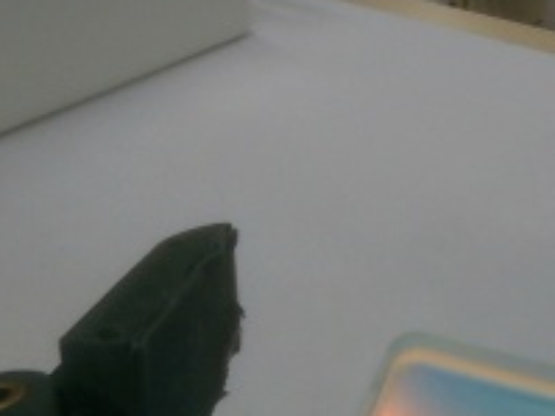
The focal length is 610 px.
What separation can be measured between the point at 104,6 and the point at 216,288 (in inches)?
14.43

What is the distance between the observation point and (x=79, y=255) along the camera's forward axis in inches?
11.91

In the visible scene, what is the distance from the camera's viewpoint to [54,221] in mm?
327

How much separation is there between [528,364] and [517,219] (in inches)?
3.43

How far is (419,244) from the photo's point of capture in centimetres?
27.5

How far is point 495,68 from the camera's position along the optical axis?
406 millimetres

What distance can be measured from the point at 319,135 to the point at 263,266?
113 mm

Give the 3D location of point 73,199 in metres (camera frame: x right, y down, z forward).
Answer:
(-0.103, -0.004, 0.339)

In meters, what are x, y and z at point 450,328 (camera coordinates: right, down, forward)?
(0.069, 0.048, 0.233)

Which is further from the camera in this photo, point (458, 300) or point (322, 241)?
point (322, 241)

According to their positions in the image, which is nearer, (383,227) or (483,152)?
(383,227)

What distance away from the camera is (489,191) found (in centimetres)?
29.9

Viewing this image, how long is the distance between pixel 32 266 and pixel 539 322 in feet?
0.74

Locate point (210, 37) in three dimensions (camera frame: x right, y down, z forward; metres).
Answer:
(-0.047, -0.127, 0.473)

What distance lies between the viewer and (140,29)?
0.43m

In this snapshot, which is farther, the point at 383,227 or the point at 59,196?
the point at 59,196

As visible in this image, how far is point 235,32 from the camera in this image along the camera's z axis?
1.600 ft

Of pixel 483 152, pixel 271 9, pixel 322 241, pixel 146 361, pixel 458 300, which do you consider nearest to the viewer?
pixel 146 361

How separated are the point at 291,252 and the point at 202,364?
0.662 feet

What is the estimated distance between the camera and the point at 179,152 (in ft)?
1.20

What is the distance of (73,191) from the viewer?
0.35 m

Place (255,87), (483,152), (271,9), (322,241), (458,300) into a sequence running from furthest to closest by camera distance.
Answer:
(271,9) > (255,87) > (483,152) > (322,241) > (458,300)

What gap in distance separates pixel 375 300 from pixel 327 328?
0.079 feet
